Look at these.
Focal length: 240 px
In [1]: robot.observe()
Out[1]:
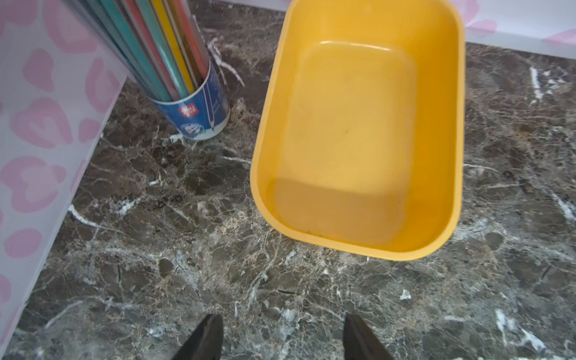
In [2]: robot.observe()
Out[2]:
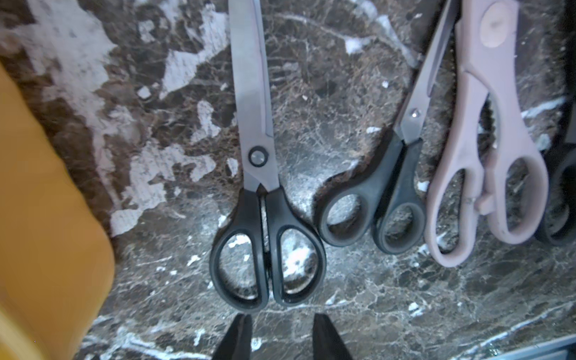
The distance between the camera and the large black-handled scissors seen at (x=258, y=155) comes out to 11.5 cm.
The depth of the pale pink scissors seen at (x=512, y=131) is 12.9 cm.
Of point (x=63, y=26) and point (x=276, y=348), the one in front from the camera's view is point (x=63, y=26).
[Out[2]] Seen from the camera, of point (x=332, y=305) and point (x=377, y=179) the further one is point (x=332, y=305).
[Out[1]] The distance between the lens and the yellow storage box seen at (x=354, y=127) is 27.5 cm.
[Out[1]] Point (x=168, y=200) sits 25.9 cm from the camera.
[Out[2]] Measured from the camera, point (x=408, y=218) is 14.8 cm away.
